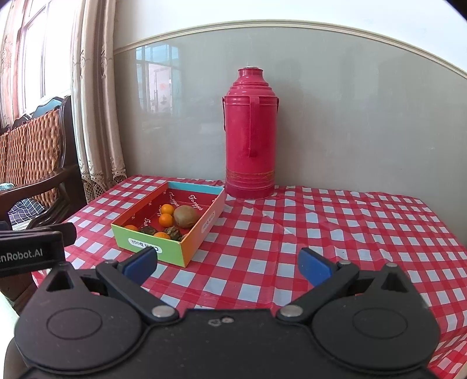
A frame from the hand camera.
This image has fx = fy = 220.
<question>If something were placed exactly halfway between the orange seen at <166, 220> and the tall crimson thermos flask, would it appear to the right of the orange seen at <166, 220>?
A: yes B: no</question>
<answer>A</answer>
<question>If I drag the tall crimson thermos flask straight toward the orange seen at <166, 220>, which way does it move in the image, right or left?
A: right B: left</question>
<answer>B</answer>
